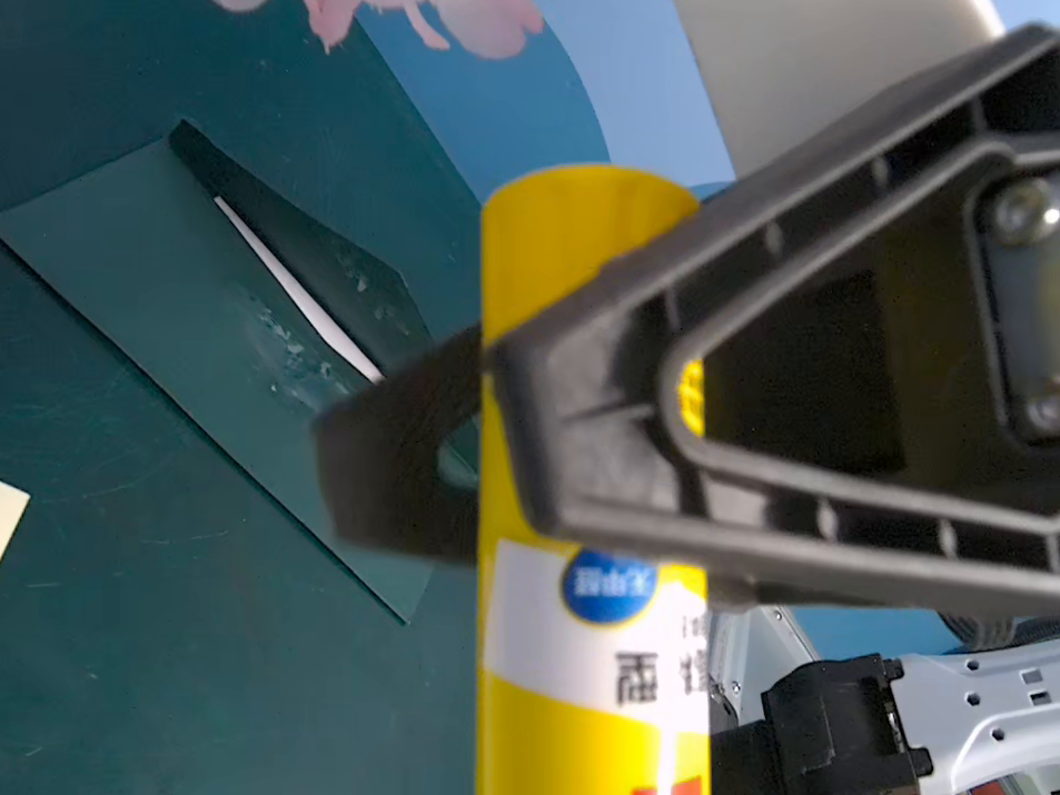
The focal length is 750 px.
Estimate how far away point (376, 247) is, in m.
0.447
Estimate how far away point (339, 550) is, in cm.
33.2
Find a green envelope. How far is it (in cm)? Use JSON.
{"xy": [129, 238], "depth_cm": 31.2}
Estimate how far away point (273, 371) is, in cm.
34.3
